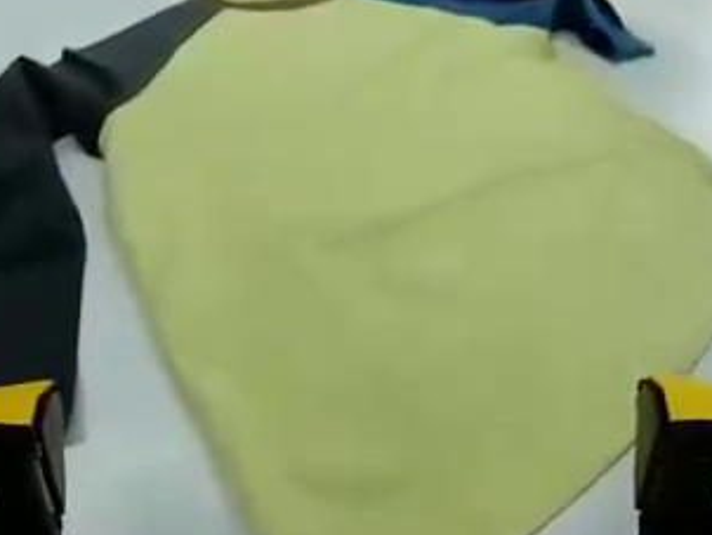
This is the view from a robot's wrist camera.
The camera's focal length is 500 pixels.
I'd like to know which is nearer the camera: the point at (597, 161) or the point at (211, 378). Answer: The point at (211, 378), by the look of it.
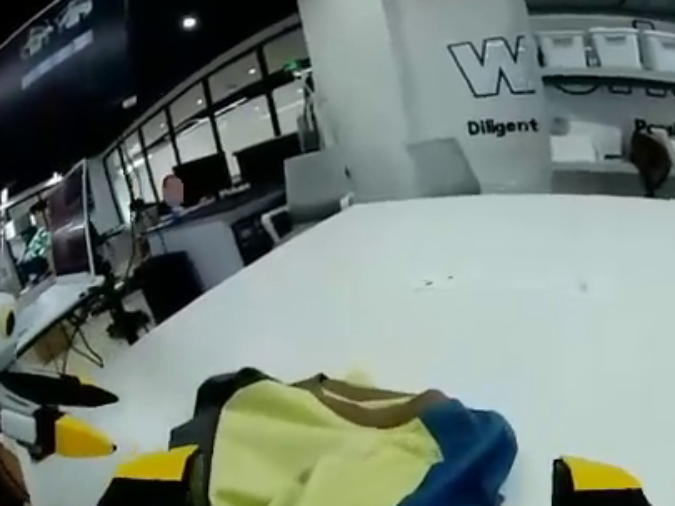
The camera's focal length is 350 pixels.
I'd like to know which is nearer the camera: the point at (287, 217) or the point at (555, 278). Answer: The point at (555, 278), by the look of it.
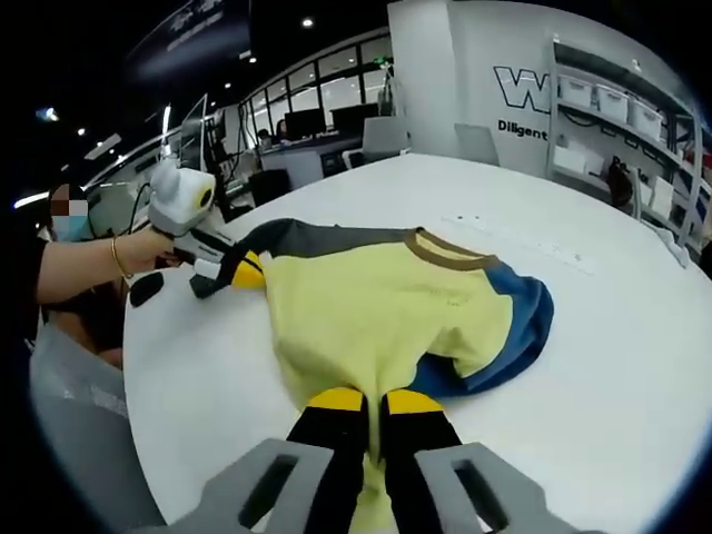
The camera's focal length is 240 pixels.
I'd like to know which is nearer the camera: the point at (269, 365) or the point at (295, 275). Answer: The point at (269, 365), by the look of it.
